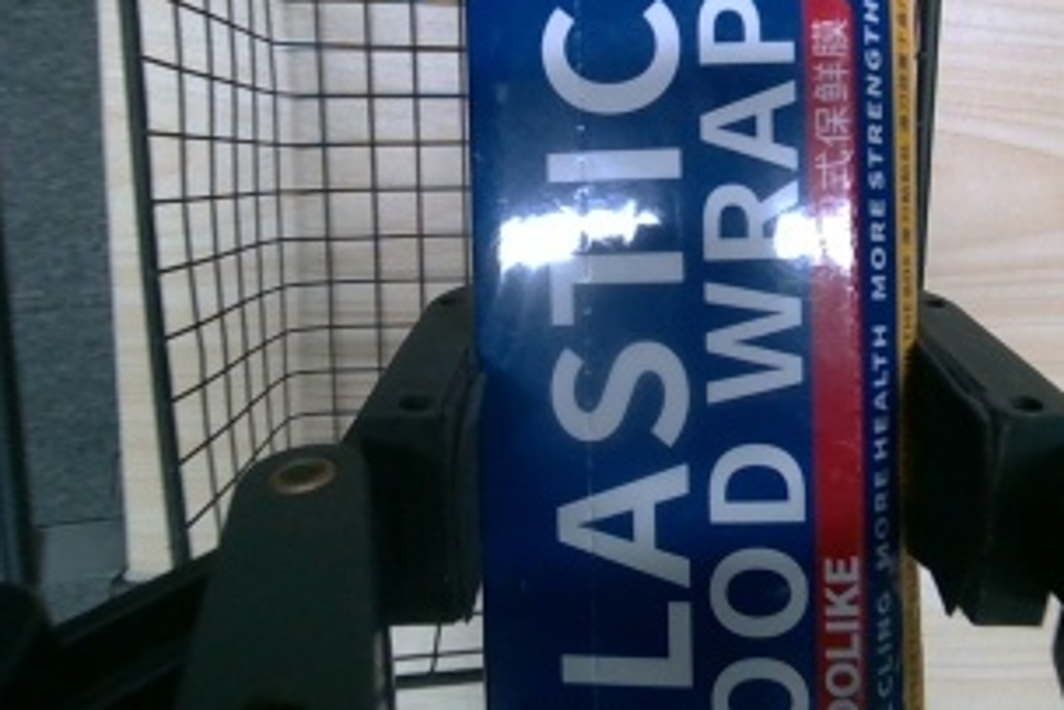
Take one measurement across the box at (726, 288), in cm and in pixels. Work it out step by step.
Actual size: about 4.7 cm
Opposite edges: (479, 292), (916, 285)
Apparent size = sqrt((916 - 479)^2 + (292 - 285)^2) = 437 px
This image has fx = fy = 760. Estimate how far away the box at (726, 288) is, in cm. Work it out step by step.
Distance = focal length * actual size / apparent size = 760 * 4.7 / 437 = 8.2 cm
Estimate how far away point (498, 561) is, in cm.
8.2
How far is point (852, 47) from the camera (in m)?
0.078
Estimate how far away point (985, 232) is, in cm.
23.6
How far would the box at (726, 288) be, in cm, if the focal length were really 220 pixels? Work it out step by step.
Distance = focal length * actual size / apparent size = 220 * 4.7 / 437 = 2.4 cm
